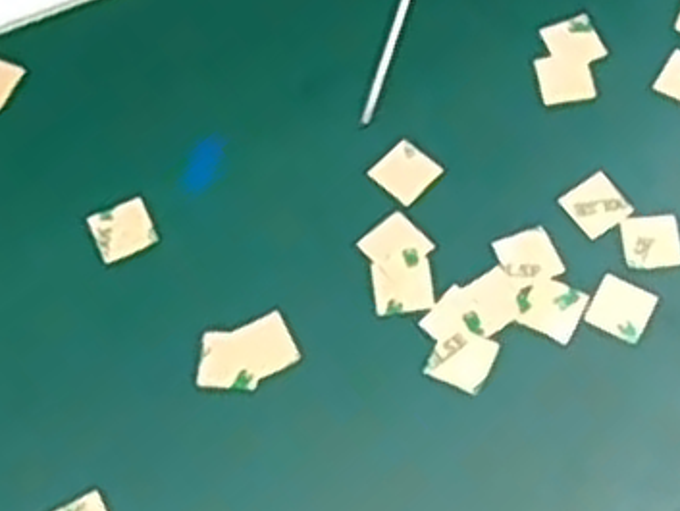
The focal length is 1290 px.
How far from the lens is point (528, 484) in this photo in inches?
12.63

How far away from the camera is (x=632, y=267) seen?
1.121 ft

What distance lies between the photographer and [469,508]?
0.318 metres

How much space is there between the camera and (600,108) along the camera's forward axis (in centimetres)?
36.5

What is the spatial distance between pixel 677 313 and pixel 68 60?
0.189 metres

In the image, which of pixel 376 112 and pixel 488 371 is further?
pixel 376 112

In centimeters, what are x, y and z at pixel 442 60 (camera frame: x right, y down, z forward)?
(3.0, -5.7, 37.2)

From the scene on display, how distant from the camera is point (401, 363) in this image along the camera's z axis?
0.336 metres

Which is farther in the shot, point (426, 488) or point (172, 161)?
point (172, 161)

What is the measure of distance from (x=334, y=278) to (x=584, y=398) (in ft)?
0.242

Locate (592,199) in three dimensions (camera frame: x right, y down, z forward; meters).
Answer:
(0.070, -0.015, 0.351)

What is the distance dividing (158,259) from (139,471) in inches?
2.31

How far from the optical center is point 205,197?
36.0 cm

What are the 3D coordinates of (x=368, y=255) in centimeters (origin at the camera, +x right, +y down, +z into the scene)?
(0.8, 0.0, 34.9)

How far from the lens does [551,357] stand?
0.333 metres

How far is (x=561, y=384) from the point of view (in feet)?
1.085

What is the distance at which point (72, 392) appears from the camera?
0.339 metres

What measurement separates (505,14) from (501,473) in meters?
0.139

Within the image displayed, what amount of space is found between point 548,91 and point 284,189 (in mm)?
81

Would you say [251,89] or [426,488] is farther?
[251,89]

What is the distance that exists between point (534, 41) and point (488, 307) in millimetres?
86
